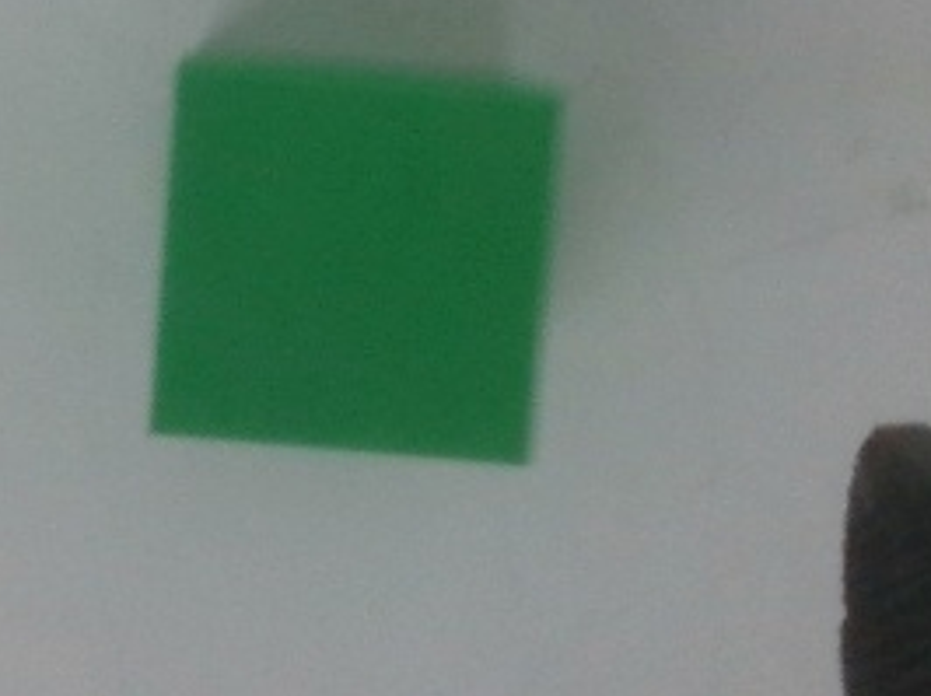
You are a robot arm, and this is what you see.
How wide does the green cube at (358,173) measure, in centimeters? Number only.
4.8

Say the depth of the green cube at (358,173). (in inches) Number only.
7.8

